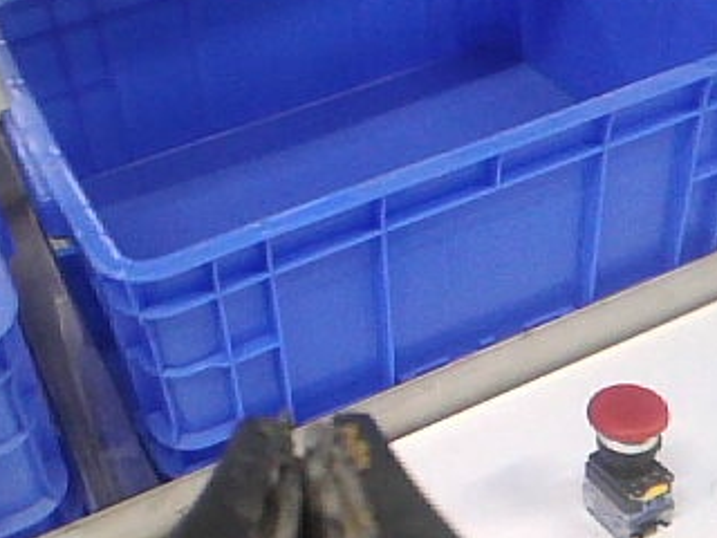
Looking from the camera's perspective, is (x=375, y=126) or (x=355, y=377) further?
(x=375, y=126)

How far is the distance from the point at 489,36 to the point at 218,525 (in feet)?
2.799

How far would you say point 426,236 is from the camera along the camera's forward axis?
58.5 centimetres

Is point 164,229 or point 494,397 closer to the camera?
point 494,397

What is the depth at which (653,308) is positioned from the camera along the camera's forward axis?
70.2cm

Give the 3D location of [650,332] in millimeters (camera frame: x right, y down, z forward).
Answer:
(183, 40, 706)

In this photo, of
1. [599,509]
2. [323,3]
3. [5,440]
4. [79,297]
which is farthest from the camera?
[323,3]

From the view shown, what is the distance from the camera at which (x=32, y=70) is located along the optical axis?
2.449 ft

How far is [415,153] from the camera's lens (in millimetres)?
814

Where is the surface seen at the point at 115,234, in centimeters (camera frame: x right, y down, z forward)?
(-17.1, -2.4, 76.4)

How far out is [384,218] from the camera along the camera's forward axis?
1.826ft

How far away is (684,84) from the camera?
597 millimetres

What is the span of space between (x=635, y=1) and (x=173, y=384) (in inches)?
16.36

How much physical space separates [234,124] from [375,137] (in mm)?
110

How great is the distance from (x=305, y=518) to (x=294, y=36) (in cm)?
74.0

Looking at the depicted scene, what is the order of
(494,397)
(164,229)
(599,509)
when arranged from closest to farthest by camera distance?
(599,509), (494,397), (164,229)

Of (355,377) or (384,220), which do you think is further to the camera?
(355,377)

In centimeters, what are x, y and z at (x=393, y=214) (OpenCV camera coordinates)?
(1.8, -2.8, 56.4)

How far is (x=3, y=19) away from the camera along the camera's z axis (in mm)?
716

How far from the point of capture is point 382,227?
0.560 meters

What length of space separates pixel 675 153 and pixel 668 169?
1.0 centimetres

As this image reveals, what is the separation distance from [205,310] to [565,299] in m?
0.244

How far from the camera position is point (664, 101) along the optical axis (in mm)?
607
